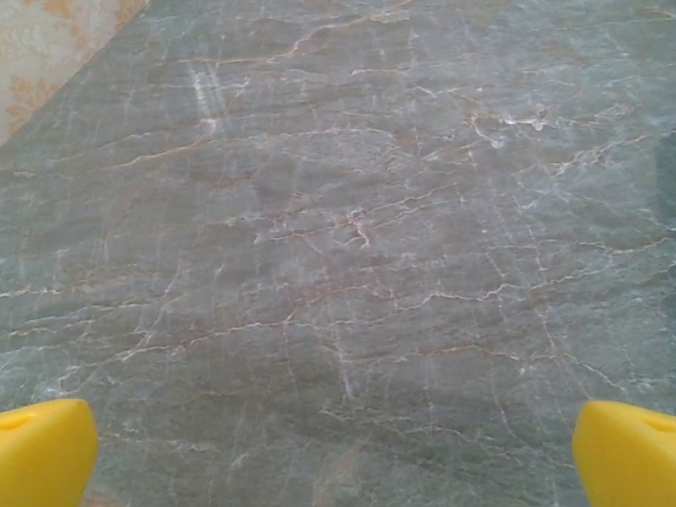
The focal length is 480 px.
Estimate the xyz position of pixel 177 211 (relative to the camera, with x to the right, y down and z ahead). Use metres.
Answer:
(-0.077, -0.020, 0.229)

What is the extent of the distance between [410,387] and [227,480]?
67 millimetres

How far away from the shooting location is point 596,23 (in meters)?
0.292

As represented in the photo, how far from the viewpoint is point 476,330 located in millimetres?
177

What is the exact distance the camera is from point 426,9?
1.064ft

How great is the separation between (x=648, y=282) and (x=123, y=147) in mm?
260

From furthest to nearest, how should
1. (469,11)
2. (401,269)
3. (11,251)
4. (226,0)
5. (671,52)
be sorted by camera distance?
(226,0) > (469,11) > (671,52) > (11,251) > (401,269)

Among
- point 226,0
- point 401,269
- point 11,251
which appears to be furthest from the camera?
point 226,0

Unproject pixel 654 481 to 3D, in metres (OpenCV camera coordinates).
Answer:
(0.048, 0.035, 0.075)

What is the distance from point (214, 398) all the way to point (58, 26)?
335mm

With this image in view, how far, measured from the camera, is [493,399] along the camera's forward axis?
16.1 centimetres

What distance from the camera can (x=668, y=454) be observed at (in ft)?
0.234

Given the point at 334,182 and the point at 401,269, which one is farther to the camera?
the point at 334,182

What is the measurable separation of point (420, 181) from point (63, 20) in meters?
0.316

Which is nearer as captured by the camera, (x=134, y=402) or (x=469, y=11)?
(x=134, y=402)

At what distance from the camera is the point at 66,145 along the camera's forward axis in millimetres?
273

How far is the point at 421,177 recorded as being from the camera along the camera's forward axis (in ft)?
0.745

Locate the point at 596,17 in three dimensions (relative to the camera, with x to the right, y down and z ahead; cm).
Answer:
(16.0, -14.6, 29.7)

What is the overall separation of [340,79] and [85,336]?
0.194 metres

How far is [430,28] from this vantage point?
0.308 m

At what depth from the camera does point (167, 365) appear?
18.0 cm

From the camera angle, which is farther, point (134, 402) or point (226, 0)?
point (226, 0)

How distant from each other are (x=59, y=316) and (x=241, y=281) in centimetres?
7.8
